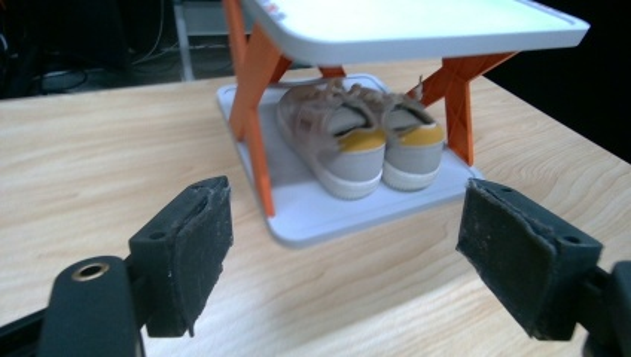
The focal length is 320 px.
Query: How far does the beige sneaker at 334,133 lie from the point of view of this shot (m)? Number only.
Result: 0.285
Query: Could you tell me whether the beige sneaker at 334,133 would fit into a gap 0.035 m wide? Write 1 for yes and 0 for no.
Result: 0
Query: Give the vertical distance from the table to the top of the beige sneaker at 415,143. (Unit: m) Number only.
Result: 0.079
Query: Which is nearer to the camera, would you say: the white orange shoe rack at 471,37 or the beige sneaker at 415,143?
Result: white orange shoe rack
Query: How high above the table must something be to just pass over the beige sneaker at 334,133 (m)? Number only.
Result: 0.076
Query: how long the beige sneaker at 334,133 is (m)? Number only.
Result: 0.135
